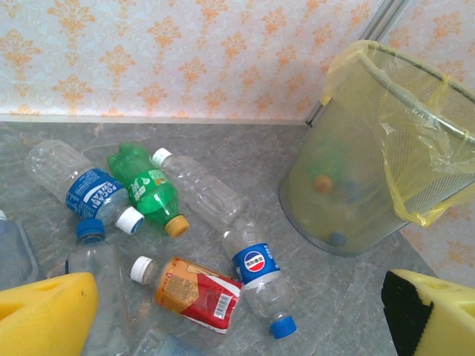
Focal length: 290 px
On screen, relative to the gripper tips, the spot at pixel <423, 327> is lower.
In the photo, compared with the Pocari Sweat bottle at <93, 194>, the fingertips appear lower.
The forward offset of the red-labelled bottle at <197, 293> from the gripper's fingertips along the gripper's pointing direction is 162 mm.
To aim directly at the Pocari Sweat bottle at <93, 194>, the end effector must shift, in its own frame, down.
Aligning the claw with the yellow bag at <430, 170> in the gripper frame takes 221 mm right and 64 mm down.
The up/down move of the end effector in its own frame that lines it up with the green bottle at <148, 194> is 118 mm down.
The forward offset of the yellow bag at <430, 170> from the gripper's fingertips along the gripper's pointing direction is 237 mm.
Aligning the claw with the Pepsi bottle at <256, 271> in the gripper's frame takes 24 mm right and 197 mm down.
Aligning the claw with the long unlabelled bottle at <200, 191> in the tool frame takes 55 mm left and 134 mm down.
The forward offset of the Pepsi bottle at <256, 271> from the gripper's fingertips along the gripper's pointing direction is 216 mm.
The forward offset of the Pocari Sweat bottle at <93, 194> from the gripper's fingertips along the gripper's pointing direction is 237 mm.
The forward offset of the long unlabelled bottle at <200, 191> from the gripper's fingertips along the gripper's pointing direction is 312 mm.
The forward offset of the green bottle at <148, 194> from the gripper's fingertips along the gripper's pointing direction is 272 mm.
